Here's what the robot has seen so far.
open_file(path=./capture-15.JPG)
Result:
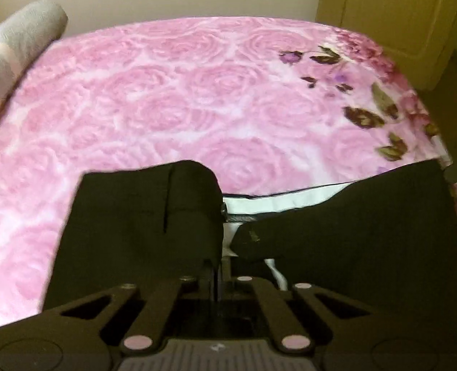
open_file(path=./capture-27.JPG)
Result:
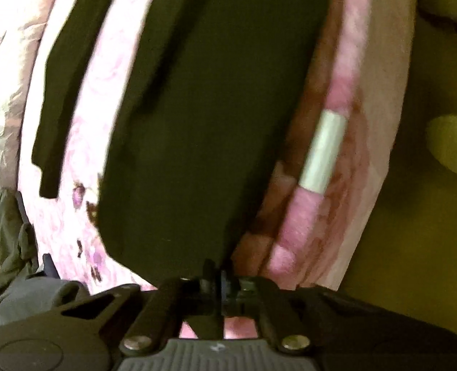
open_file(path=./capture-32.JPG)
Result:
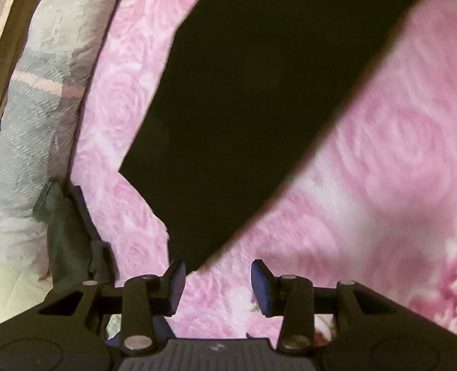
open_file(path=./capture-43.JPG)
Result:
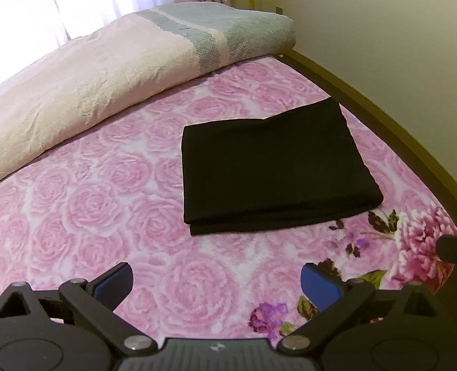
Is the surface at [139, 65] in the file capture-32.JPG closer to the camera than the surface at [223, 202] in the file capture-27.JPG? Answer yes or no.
no
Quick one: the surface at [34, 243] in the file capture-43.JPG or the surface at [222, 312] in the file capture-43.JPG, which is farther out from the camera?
the surface at [34, 243] in the file capture-43.JPG
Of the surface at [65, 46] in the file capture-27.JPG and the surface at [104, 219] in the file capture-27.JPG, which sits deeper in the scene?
the surface at [65, 46] in the file capture-27.JPG
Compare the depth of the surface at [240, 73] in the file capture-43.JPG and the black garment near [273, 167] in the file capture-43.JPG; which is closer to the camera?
the black garment near [273, 167] in the file capture-43.JPG
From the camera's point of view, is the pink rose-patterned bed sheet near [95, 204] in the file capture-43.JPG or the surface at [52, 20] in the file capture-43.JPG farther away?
the surface at [52, 20] in the file capture-43.JPG
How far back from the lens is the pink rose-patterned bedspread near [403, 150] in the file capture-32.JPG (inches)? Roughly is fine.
roughly 6 in
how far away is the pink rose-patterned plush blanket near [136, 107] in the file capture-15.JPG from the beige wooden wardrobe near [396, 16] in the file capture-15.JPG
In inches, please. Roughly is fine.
roughly 46 in
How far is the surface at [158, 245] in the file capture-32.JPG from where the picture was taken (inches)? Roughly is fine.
roughly 13 in
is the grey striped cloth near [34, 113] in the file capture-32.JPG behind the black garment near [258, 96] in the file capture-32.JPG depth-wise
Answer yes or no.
yes
